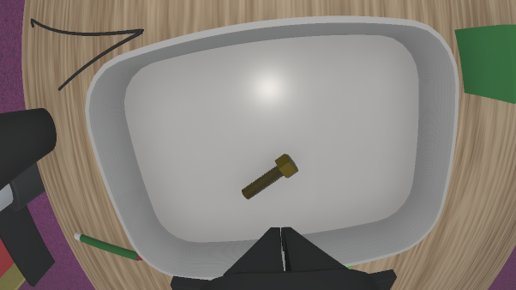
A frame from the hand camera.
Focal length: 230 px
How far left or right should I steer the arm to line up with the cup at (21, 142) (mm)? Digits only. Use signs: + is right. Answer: -227
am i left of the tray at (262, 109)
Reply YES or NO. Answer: NO
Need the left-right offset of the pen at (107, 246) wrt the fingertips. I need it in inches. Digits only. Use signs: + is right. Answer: -7.7
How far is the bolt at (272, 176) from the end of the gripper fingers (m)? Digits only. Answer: 0.049
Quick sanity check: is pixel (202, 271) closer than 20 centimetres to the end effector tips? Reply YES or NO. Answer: YES
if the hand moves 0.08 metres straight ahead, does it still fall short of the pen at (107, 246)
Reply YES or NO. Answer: NO
